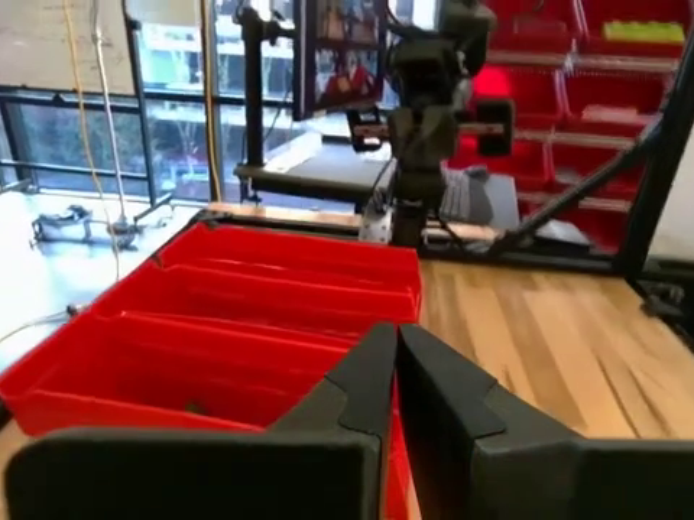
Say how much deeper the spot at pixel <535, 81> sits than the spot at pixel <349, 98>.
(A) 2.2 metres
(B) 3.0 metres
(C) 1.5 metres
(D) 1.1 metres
D
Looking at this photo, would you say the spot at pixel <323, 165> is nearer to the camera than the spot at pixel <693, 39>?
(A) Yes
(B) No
B
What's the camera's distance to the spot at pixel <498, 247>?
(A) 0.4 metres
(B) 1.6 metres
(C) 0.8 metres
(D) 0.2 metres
C
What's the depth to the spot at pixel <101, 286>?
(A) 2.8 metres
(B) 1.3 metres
A
